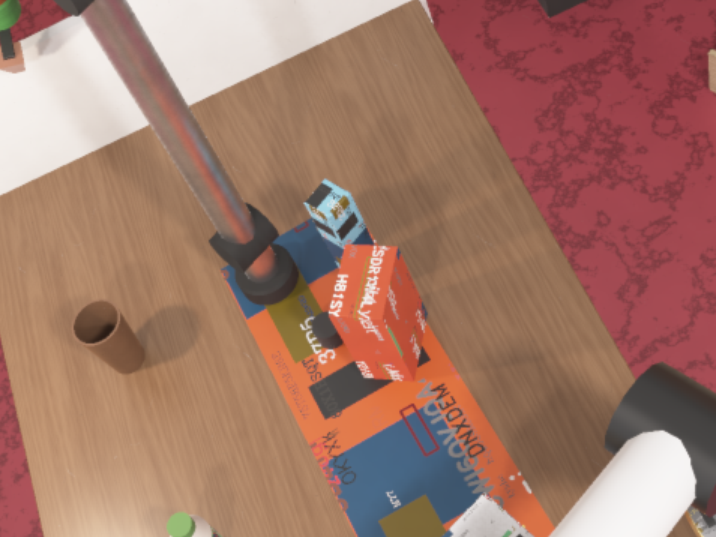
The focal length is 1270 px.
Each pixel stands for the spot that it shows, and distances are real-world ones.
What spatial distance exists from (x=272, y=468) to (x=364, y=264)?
0.938 feet

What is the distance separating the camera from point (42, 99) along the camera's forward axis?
5.811 ft

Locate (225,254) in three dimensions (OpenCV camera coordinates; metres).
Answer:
(-0.165, -0.018, 1.573)

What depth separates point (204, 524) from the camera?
56.87 inches

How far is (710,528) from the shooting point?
1267 mm

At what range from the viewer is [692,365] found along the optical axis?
89.67 inches

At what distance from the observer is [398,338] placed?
1.480m

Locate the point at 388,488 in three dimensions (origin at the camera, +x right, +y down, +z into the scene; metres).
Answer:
(0.035, 0.258, 1.493)

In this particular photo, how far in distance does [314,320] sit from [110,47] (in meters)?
0.500

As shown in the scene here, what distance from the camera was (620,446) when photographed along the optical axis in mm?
1081

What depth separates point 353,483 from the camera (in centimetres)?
150.7

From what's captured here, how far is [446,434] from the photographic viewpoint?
150.9 centimetres

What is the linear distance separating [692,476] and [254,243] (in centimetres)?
69.1

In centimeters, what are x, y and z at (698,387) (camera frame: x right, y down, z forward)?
(28.5, 10.0, 107.8)

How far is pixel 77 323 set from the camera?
160.7 centimetres
